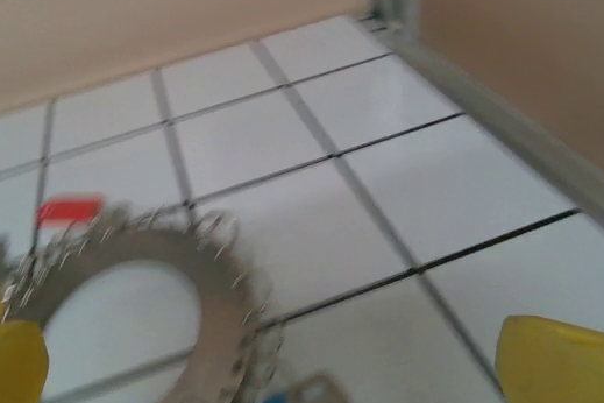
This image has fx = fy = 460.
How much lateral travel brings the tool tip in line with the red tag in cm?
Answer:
left by 13.3 cm
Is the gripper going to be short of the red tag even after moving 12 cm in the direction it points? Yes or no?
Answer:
yes
